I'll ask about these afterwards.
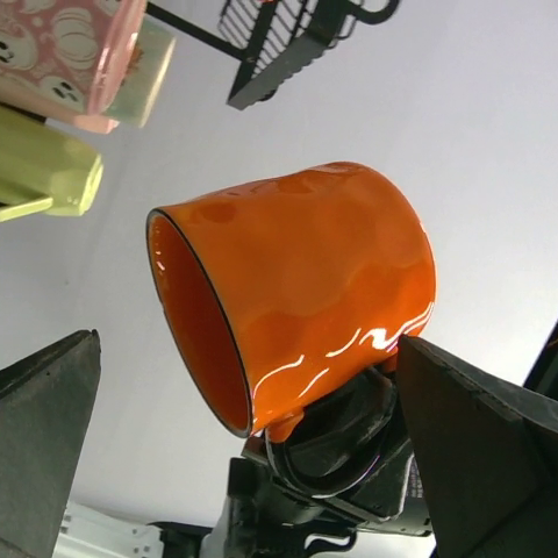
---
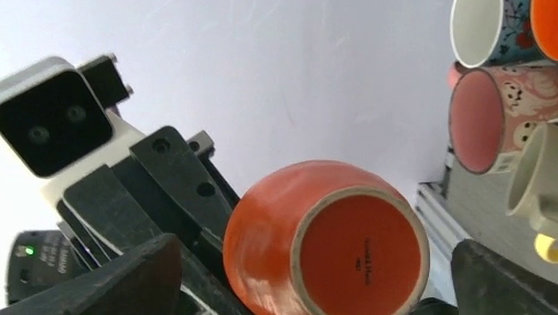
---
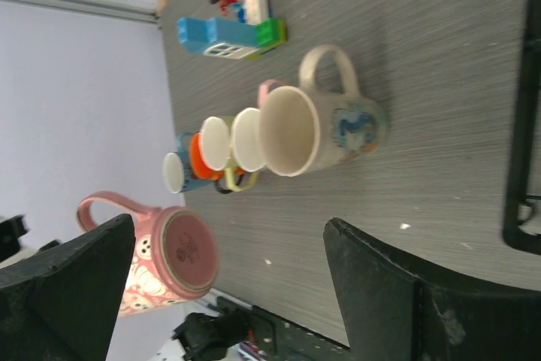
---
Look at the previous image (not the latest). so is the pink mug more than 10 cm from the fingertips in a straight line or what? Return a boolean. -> True
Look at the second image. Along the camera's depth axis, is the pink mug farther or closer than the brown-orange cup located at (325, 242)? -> Farther.
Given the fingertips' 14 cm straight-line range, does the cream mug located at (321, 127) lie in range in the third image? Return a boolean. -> False
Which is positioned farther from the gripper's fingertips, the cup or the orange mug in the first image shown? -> The cup.
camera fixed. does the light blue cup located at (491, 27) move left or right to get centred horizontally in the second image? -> Left.
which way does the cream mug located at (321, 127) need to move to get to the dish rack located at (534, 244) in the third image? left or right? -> Right.
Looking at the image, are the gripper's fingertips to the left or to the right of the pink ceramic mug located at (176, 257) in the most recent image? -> Right.
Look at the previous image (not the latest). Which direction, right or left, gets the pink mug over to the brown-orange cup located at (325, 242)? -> Left.
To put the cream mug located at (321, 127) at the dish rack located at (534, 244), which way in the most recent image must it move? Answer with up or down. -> Down.
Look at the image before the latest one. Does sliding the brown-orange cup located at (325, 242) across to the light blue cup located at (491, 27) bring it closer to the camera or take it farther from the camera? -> Farther.
